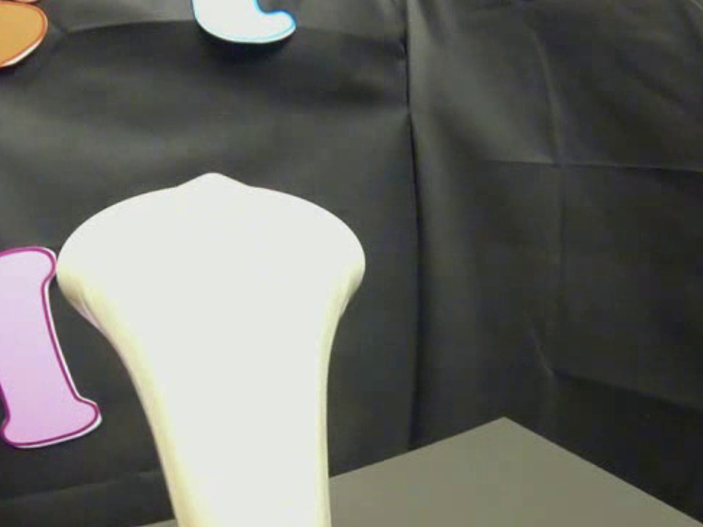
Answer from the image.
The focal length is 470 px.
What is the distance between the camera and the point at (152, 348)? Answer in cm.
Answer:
It's about 10.8 cm away.
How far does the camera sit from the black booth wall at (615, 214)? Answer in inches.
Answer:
26.1 in from the camera.
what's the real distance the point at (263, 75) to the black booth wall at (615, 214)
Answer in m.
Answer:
Roughly 0.604 m.
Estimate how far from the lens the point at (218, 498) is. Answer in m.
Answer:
It's roughly 0.092 m from the lens.
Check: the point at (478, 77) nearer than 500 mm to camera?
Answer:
No
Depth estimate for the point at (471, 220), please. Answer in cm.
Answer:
It's about 86.6 cm away.
